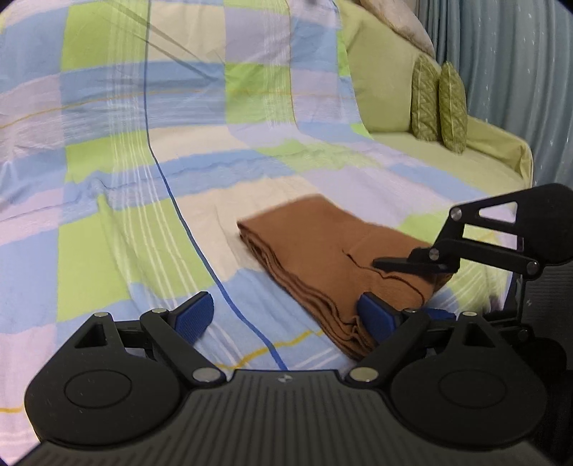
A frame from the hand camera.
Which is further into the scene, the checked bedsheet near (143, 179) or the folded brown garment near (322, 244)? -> the checked bedsheet
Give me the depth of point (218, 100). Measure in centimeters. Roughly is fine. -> around 50 cm
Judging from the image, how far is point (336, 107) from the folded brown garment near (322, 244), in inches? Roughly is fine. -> around 23 in
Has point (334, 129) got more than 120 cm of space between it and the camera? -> no
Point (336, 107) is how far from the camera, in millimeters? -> around 643 mm
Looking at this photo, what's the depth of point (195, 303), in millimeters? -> around 121 mm
